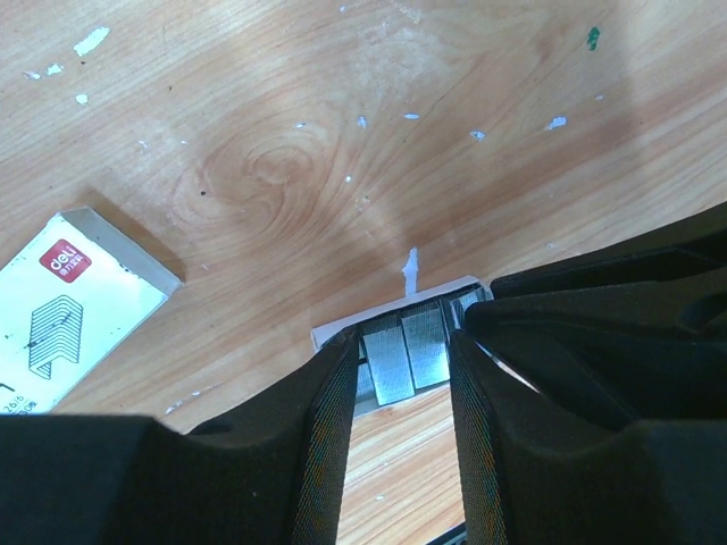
**Find: distance between gripper tips and the white box at x=78, y=288. I need it in cm. Number only.**
8.5

